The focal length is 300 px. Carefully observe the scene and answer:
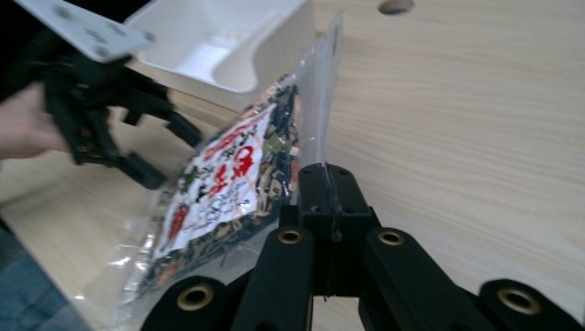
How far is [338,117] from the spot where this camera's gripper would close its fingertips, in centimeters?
22.4

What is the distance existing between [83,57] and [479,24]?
416mm

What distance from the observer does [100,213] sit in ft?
1.088

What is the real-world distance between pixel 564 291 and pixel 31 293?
0.570 meters

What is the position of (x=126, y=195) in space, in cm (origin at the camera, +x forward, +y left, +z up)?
(33.7, 18.7, -3.4)

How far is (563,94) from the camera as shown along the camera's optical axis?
0.892ft

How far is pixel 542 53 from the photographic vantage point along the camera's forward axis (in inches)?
12.05

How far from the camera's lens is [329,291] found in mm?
81

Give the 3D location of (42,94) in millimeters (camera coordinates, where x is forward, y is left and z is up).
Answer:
(245, 206, 58)

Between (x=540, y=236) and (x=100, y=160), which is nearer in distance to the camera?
(x=540, y=236)

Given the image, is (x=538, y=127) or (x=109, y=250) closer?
(x=538, y=127)

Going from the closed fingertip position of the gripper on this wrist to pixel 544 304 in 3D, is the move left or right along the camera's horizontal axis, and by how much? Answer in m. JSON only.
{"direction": "right", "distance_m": 0.034}

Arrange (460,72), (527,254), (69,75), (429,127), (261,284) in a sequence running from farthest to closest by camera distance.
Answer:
1. (460,72)
2. (429,127)
3. (69,75)
4. (527,254)
5. (261,284)

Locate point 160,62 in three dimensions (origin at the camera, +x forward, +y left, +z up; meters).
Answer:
(0.441, 0.194, 0.152)

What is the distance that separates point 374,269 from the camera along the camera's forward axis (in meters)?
0.064

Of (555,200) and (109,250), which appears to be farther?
(109,250)

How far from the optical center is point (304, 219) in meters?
0.077

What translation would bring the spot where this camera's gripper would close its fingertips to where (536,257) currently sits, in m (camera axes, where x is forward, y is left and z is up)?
(0.090, -0.157, -0.056)

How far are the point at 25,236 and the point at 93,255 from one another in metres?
0.112

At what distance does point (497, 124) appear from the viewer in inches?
10.63

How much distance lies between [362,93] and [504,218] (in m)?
0.186

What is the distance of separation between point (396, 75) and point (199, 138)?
0.762 ft

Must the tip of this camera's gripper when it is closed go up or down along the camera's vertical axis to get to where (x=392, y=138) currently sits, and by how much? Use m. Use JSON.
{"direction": "up", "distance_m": 0.033}

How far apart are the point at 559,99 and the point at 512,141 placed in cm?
6.5

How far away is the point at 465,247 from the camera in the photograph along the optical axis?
8.57 inches

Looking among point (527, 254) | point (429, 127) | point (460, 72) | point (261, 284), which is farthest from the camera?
point (460, 72)

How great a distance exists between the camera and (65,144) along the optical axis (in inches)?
9.52
